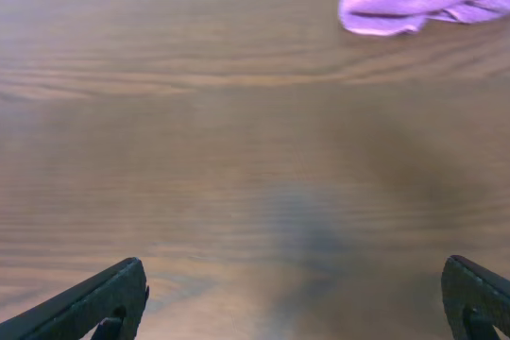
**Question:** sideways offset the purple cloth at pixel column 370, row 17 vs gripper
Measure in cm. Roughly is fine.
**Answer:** right 8

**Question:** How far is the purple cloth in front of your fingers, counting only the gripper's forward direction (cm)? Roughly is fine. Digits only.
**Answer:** 29

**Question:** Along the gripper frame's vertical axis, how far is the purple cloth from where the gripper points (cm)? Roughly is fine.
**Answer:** up 8

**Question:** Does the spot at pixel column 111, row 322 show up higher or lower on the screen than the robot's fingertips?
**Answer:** lower

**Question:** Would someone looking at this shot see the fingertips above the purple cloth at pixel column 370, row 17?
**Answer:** no

